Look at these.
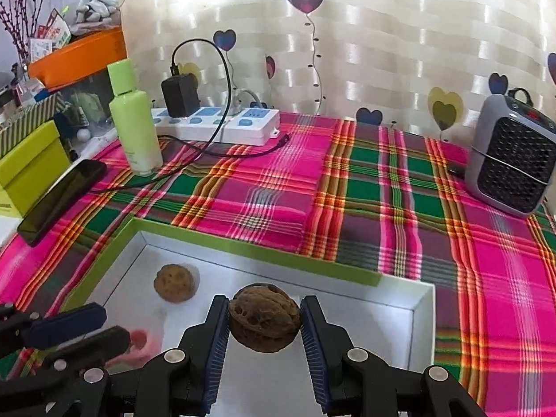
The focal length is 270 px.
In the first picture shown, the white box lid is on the right.
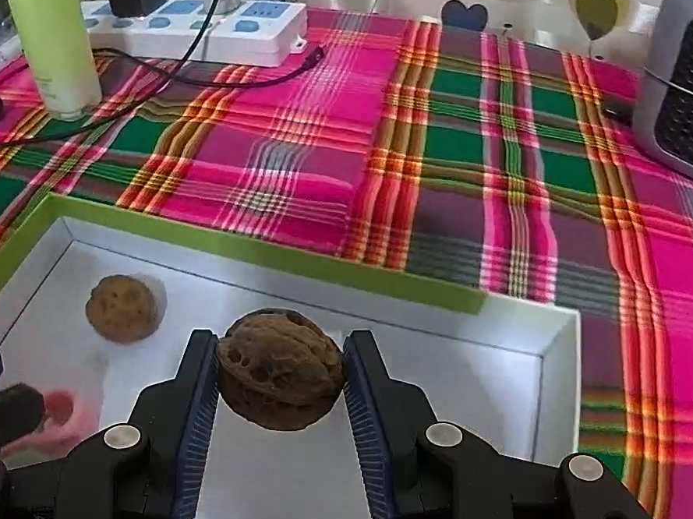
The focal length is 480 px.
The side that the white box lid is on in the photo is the right.
